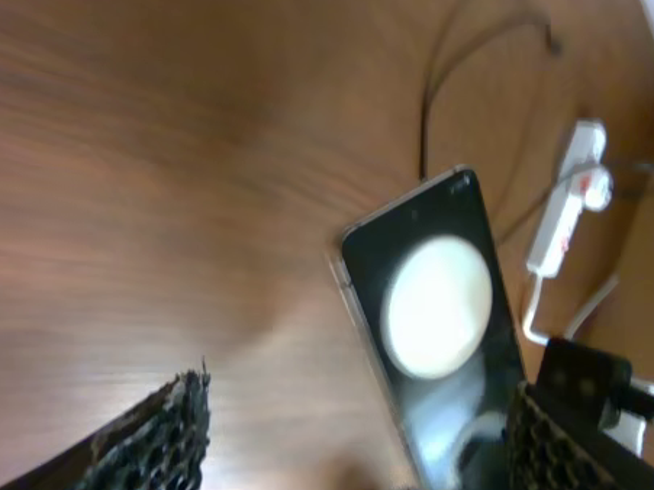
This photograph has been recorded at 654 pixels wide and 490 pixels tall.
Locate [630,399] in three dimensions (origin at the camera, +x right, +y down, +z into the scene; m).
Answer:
(0.163, 0.083, 0.240)

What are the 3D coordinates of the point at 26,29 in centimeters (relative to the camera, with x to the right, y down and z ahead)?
(-13.1, -9.5, 21.5)

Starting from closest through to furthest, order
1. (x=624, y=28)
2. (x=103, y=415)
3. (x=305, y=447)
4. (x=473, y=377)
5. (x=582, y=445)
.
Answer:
(x=582, y=445) → (x=473, y=377) → (x=103, y=415) → (x=305, y=447) → (x=624, y=28)

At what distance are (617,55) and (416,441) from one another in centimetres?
66.9

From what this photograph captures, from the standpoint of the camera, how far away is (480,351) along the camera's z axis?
0.617 ft

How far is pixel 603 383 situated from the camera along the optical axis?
0.810 feet

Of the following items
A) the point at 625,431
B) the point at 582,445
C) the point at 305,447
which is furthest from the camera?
the point at 305,447

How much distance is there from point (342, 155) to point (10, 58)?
20.4cm

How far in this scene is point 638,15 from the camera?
0.629m

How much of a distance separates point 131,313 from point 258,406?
0.447 ft

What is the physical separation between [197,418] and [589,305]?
0.915m

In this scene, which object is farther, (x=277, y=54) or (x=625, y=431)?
(x=277, y=54)

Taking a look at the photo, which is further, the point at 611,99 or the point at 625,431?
the point at 611,99

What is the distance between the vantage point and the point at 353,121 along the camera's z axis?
0.349 m

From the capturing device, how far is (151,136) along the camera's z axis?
262 mm

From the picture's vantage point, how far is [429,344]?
17.3cm

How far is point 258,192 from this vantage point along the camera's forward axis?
0.315m

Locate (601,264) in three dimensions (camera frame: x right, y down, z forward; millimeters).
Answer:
(503, 36, 823)

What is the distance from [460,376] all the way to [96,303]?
20.0 centimetres

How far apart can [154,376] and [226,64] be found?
7.71 inches

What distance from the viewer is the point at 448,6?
0.378 metres

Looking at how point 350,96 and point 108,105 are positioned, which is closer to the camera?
point 108,105

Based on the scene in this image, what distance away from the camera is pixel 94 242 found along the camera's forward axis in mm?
260
